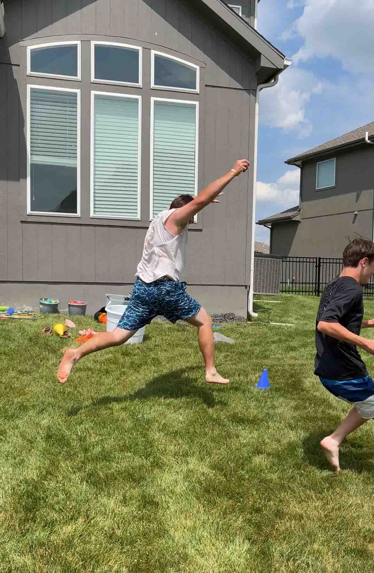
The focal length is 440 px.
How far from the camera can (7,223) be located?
809 centimetres

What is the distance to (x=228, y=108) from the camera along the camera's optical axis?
8.79 m

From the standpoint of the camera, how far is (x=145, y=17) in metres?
8.43

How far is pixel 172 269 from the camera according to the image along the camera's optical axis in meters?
4.00

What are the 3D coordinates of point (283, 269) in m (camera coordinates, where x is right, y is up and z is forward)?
(4.86, 0.87, 22.20)

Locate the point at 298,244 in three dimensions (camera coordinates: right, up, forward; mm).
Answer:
(5754, 2186, 22719)

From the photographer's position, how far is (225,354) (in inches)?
240

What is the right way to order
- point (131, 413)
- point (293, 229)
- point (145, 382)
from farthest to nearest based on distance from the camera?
point (293, 229) > point (145, 382) > point (131, 413)

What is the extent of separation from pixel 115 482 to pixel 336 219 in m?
19.4

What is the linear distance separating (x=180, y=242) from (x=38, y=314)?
4584 millimetres

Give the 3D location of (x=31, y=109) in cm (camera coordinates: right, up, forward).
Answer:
(-288, 328, 812)

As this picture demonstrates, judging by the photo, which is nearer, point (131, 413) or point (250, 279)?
point (131, 413)

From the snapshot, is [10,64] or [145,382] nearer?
[145,382]

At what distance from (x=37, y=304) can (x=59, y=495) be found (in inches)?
243

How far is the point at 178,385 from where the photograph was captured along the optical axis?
4621 mm

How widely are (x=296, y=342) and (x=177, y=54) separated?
19.6ft

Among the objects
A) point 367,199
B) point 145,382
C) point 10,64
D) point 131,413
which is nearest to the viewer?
point 131,413

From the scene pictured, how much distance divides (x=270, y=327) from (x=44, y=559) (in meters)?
6.62

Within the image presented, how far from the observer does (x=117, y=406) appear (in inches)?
157

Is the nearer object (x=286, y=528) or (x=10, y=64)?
(x=286, y=528)

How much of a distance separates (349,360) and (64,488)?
195cm

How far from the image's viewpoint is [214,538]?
2.27 metres

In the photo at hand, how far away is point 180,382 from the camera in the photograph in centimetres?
475
